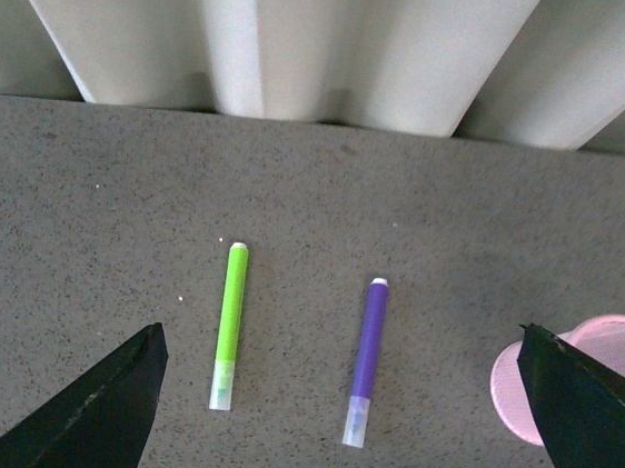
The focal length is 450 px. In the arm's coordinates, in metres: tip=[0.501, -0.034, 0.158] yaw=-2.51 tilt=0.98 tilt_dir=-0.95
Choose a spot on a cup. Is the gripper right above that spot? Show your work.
Cup: pixel (617, 339)
Where the gripper would land: (294, 425)
Offset right in the image ≈ 0.191 m
Offset up in the image ≈ 0.045 m
Image right, in the arm's axes = (cos(yaw), sin(yaw)) = (cos(-2.51), sin(-2.51)) = (-0.807, -0.590)
Image up, in the arm's axes = (-sin(yaw), cos(yaw)) = (0.590, -0.807)
Move = offset right × image right + offset up × image up = 0.191 × (-0.807, -0.590) + 0.045 × (0.590, -0.807) = (-0.128, -0.149) m
Goal = tip + move = (0.501, -0.034) + (-0.128, -0.149) = (0.373, -0.183) m
Distance to move = √((-0.128)² + (-0.149)²) = 0.196 m
Lined up (within 0.02 m)? 0.196 ≥ 0.02, so no
